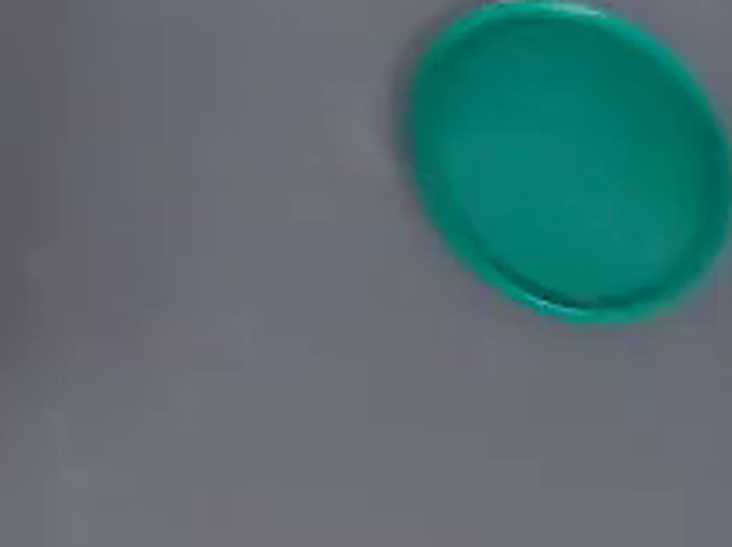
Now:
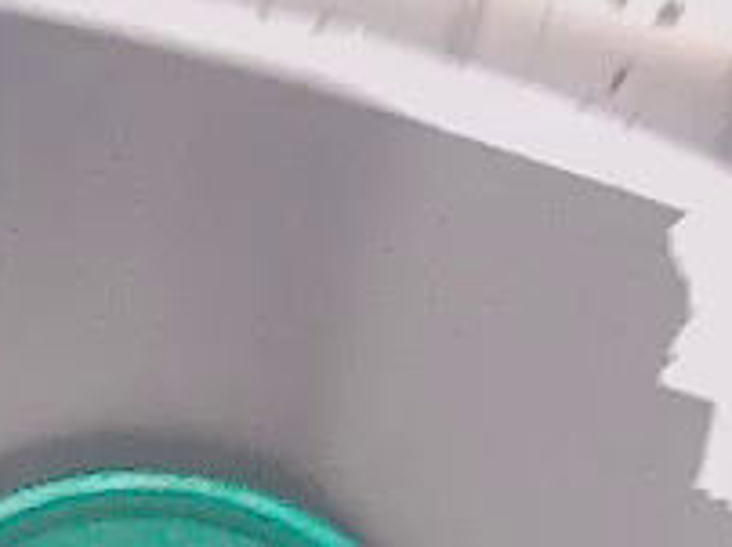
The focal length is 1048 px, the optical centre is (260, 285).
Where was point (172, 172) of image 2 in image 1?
out of view
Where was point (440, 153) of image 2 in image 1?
out of view
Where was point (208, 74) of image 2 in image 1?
out of view
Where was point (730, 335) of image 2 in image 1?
out of view
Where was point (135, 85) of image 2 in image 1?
out of view
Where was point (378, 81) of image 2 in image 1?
out of view
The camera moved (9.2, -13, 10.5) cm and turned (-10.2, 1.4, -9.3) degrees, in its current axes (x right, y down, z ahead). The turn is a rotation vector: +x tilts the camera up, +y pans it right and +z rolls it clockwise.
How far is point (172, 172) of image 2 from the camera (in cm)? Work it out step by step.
Same point in image 1: out of view, so can't triangulate
Estimated depth ≈ 14.3 cm
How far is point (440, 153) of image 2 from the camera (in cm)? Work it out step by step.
Same point in image 1: out of view, so can't triangulate
Estimated depth ≈ 14.7 cm
